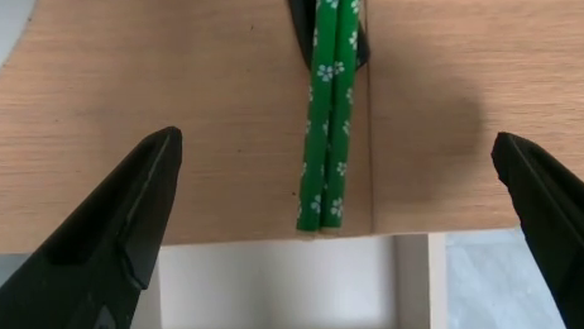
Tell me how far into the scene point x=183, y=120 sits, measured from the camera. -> Depth: 13.9 centimeters.
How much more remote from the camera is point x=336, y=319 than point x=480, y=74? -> 40.6 centimeters farther.
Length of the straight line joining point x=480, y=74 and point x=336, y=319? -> Straight line: 46.8 centimeters.
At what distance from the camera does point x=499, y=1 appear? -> About 13.3 centimeters from the camera.
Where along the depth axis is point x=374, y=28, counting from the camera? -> That's 13.4 centimeters.
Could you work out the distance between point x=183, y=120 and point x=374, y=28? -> About 7.0 centimeters apart.
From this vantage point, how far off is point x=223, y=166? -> Close to 14.0 centimeters.
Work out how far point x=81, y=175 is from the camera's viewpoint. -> Maybe 14.2 centimeters.
